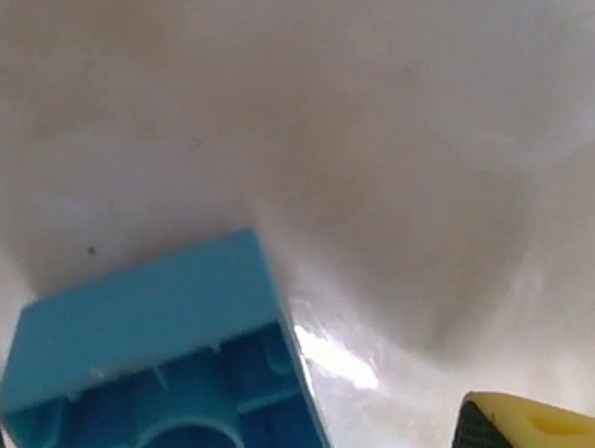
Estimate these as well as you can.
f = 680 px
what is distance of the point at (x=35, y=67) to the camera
~0.075 m.
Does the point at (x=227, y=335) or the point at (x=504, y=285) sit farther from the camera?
The point at (x=504, y=285).
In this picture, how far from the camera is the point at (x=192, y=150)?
~0.084 m.
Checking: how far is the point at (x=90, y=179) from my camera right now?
~0.082 m.
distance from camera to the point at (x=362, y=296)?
~0.099 m.
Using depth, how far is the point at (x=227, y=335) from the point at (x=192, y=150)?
~0.025 m.
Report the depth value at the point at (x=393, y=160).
~0.090 m.
